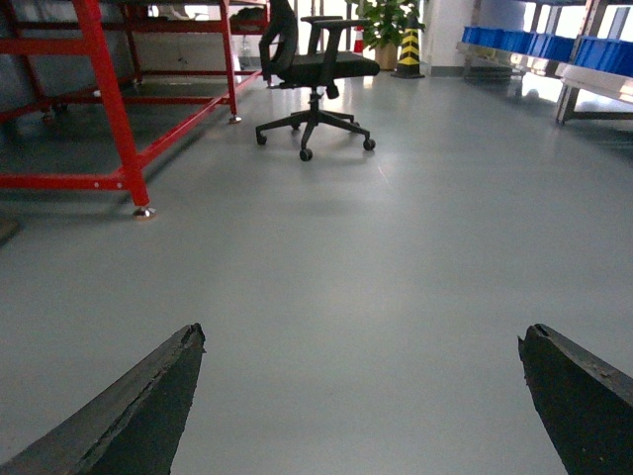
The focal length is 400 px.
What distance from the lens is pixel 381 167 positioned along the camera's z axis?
188.1 centimetres

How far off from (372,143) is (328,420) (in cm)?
163.0

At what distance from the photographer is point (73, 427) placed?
2.67 inches

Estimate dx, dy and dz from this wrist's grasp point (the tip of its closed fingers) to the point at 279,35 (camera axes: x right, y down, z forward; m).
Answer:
(-0.223, -1.040, 1.788)

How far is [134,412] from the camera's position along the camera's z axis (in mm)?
73

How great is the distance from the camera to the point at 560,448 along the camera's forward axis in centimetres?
8.6

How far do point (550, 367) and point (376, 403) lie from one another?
74.2cm

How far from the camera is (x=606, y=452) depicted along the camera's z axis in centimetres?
7.3

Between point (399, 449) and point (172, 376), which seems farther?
point (399, 449)

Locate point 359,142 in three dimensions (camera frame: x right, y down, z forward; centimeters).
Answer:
(20.1, -58.3, 222.8)

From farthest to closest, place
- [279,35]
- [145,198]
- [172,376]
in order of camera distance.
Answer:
[279,35], [145,198], [172,376]

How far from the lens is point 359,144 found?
2191mm

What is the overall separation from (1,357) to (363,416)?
796mm

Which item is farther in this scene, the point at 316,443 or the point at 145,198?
the point at 145,198

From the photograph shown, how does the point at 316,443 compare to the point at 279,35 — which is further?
the point at 279,35

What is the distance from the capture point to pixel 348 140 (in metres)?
2.264

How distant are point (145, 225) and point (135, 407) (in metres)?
1.441

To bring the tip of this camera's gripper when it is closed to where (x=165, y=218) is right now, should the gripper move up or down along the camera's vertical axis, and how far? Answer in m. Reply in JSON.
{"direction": "up", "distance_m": 0.125}

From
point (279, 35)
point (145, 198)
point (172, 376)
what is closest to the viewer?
point (172, 376)

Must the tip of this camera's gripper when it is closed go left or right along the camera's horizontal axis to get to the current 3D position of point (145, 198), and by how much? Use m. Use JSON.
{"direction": "left", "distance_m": 0.652}

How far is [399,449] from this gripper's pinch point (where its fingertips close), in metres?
0.689

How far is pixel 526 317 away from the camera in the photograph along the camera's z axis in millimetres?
984

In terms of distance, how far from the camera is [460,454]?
26.84 inches

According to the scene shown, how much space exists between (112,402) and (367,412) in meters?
0.749

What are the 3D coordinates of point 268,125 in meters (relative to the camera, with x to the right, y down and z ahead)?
(-0.304, -0.665, 2.162)

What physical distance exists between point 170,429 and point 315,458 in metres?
0.674

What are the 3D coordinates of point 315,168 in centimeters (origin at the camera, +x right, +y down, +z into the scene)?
(-4.2, -36.6, 186.2)
